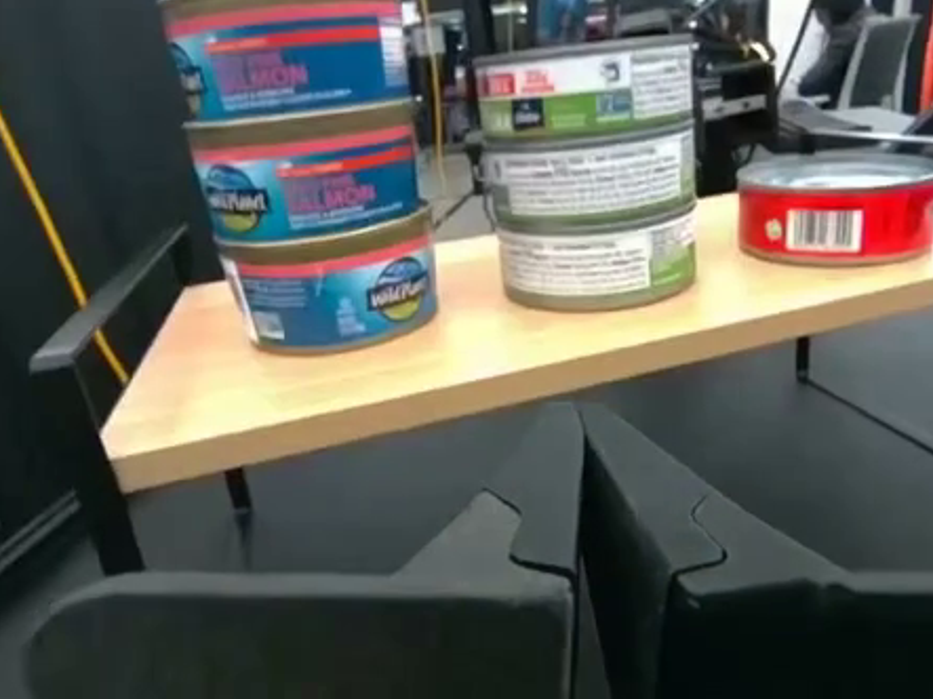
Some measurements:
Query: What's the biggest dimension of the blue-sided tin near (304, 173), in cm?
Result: 8 centimeters end to end.
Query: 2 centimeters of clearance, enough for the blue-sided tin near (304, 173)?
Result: no
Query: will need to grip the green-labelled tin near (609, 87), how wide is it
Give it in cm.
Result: The green-labelled tin near (609, 87): about 3 centimeters.
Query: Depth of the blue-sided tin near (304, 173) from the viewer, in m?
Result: The depth is 0.23 meters.
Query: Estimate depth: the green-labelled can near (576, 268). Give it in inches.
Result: Around 10 inches.
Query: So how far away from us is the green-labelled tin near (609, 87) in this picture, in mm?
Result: 238 millimeters from the camera.
